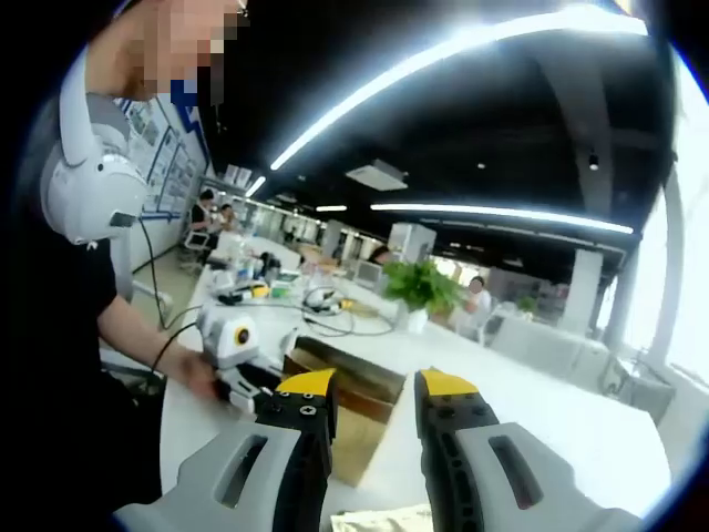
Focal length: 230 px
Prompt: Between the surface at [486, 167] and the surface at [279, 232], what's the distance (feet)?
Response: about 15.1 feet

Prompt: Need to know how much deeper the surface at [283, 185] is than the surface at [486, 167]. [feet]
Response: about 8.2 feet

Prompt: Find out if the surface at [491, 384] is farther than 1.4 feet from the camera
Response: yes

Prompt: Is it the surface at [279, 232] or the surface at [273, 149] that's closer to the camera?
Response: the surface at [273, 149]

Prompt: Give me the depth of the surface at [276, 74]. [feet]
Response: about 6.7 feet

